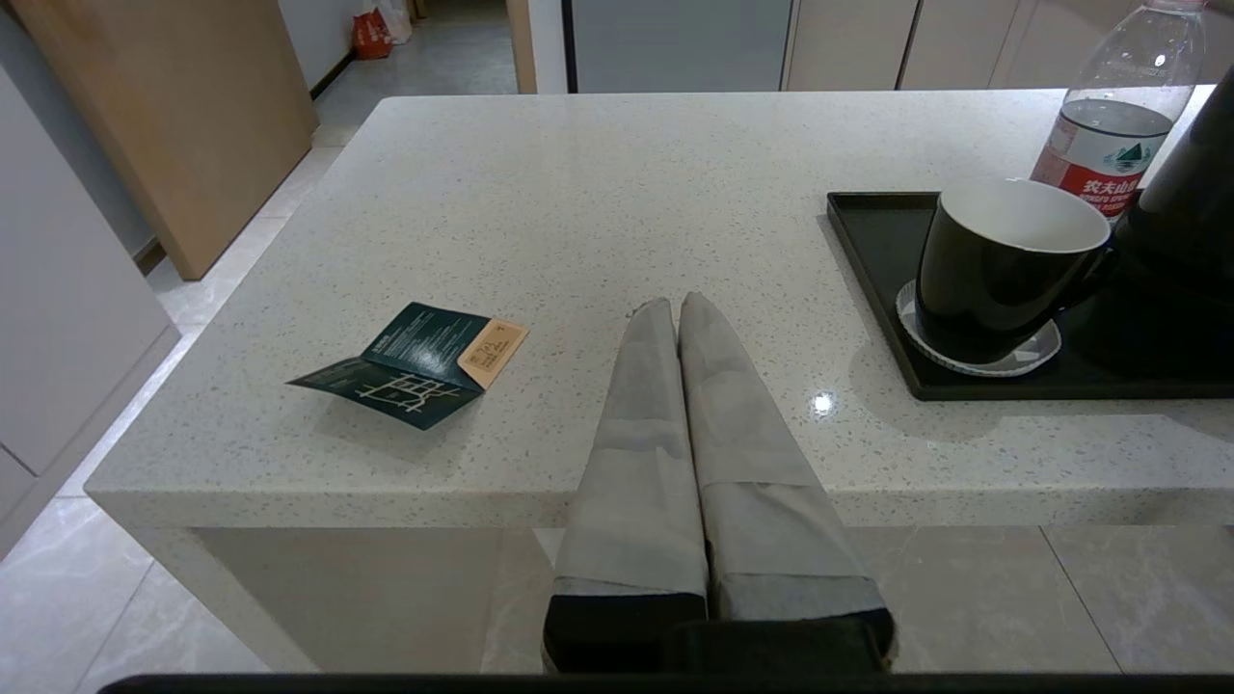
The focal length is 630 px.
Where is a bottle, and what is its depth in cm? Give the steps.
Position in the image: (1129, 97)
Edges: (1082, 68), (1175, 123)
Size in pixels = sqrt((1175 - 1082)^2 + (123 - 68)^2) = 108 px
True size: about 6.5 cm
Distance from the camera = focal length * true size / size in pixels = 630 * 6.5 / 108 = 37.9 cm
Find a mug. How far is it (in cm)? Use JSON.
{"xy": [1013, 266], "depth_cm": 34.3}
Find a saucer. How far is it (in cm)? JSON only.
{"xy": [1030, 355], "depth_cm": 39.6}
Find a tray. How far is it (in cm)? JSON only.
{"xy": [880, 220], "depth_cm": 54.9}
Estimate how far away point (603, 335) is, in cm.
44.2
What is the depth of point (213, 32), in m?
2.114
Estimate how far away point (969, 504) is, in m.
0.350
